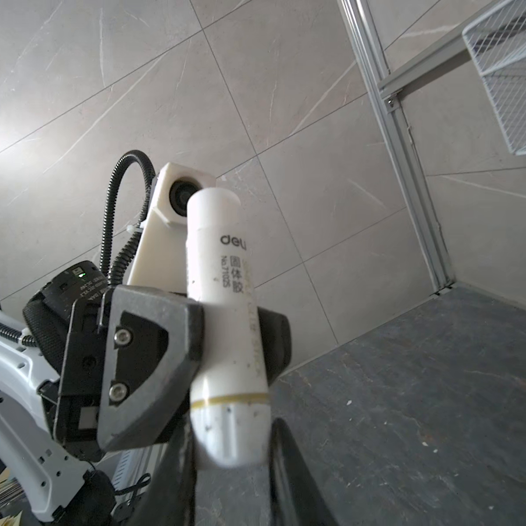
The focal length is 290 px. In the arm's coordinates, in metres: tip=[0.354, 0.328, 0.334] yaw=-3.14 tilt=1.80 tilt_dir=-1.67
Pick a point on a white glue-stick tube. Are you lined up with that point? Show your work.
White glue-stick tube: at (224, 296)
Going straight down, the gripper lands at: (231, 431)
Offset right in the image ≈ 0.014 m (measured in the arm's xy plane; from this camera angle, the point appears left of the landing spot)
Offset up in the image ≈ 0.009 m
Image right, in the arm's axes = (cos(yaw), sin(yaw)) = (cos(-3.14), sin(-3.14)) = (-1.000, -0.002)
Image up, in the arm's axes = (-sin(yaw), cos(yaw)) = (0.002, -1.000)
Move = offset right × image right + offset up × image up = 0.014 × (-1.000, -0.002) + 0.009 × (0.002, -1.000) = (-0.014, -0.009) m
Target = tip + move = (0.354, 0.328) + (-0.014, -0.009) = (0.340, 0.319) m
Distance to move = √((-0.014)² + (-0.009)²) = 0.017 m
Lined up (within 0.02 m)? 0.017 < 0.02, so yes
